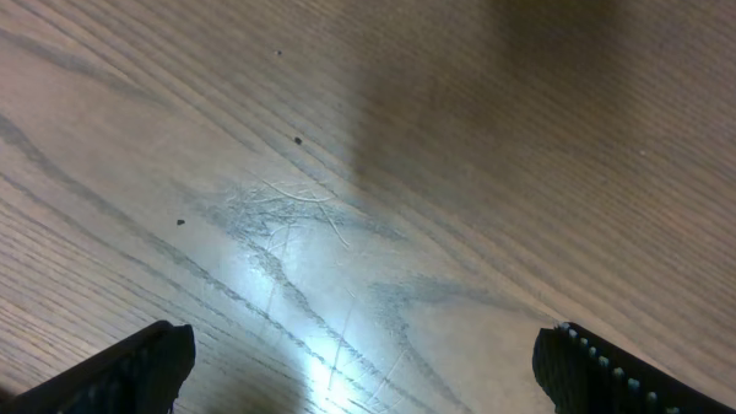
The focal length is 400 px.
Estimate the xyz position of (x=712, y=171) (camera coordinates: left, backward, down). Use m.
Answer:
(-0.177, -0.204, -0.018)

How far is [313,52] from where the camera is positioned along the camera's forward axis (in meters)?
0.203

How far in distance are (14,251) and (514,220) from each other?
0.283 meters

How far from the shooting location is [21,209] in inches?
8.74

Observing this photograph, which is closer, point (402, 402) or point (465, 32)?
point (465, 32)

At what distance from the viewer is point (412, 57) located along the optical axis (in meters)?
0.202

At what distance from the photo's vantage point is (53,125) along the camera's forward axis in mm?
214

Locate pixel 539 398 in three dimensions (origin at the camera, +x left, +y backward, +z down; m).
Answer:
(-0.097, -0.226, 0.109)

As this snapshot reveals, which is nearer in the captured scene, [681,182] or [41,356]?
[681,182]

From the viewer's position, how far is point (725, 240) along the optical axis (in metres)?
0.209

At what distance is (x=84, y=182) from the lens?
218mm

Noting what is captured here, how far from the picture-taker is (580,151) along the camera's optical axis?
0.673 ft

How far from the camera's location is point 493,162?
0.208m

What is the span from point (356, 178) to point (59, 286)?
184mm

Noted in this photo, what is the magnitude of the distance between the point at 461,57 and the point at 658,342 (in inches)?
7.41

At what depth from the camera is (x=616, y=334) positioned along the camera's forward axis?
219 millimetres

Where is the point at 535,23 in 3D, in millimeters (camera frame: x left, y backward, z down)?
(-83, -197, -91)

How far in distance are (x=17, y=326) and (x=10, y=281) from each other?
27mm

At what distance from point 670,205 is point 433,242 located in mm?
125

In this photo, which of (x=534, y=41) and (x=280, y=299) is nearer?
(x=534, y=41)

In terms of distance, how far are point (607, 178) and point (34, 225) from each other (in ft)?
1.035
